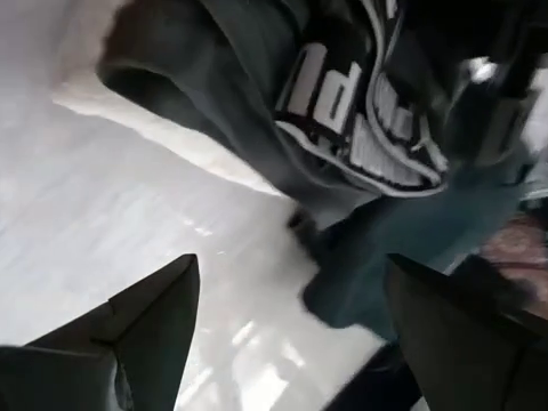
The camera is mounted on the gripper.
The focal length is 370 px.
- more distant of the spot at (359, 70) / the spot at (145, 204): the spot at (145, 204)
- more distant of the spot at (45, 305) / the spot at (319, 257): the spot at (319, 257)
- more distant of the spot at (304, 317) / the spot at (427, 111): the spot at (304, 317)
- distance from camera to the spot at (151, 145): 0.218 meters
